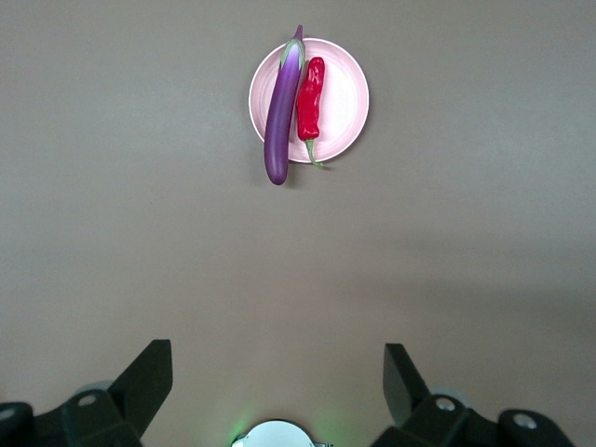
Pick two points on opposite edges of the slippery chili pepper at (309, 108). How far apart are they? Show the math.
True size ≈ 15.2 cm
Edges: (309, 155), (311, 58)
Apparent size = √((311 − 309)² + (155 − 58)²) = 97 px
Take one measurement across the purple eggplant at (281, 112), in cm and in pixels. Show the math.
True size ≈ 22.9 cm
Edges: (271, 181), (294, 34)
Apparent size = √((294 − 271)² + (181 − 34)²) = 149 px
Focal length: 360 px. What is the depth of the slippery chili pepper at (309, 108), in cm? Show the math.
Depth = focal length × true size / apparent size = 360 × 15.2 / 97 = 56.4 cm
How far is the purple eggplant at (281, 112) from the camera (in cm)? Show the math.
Depth = focal length × true size / apparent size = 360 × 22.9 / 149 = 55.3 cm
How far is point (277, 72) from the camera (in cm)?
60.2
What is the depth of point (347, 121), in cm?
61.0
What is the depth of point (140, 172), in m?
0.653
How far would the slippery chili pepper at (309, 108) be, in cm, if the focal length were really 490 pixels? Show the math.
Depth = focal length × true size / apparent size = 490 × 15.2 / 97 = 76.8 cm
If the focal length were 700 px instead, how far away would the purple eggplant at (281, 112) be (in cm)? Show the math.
Depth = focal length × true size / apparent size = 700 × 22.9 / 149 = 107.6 cm
